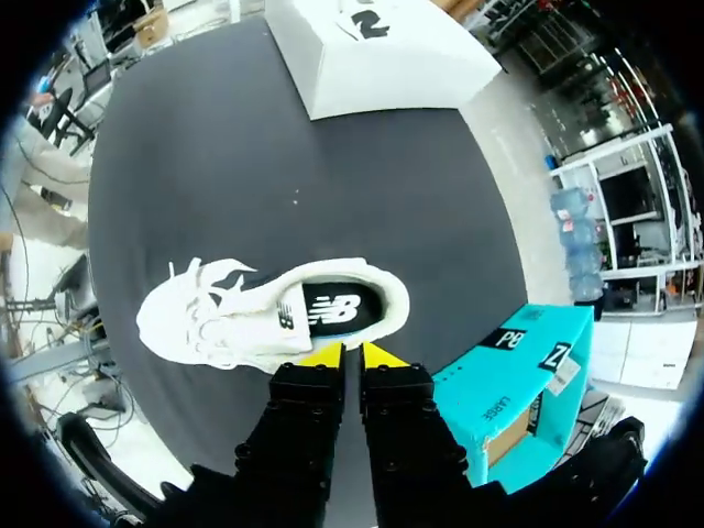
I'm trying to tell which is farther from the camera, pixel <344, 323> or pixel <306, 151>. Answer in a sentence.
=> My answer is pixel <306, 151>.
please estimate depth for pixel <385, 92>
(Unit: inches) Tell me briefly.
=> Roughly 10.4 in.
what depth is pixel <507, 213> at
(Unit: inches) Tell me briefly.
=> Maybe 14.4 in.
Which is more close to camera, pixel <402, 294> or pixel <446, 173>? Answer in a sentence.
=> Pixel <402, 294> is closer.
camera to pixel <546, 322> distance pls
(Unit: inches) Tell me briefly.
=> Approximately 10.4 in.
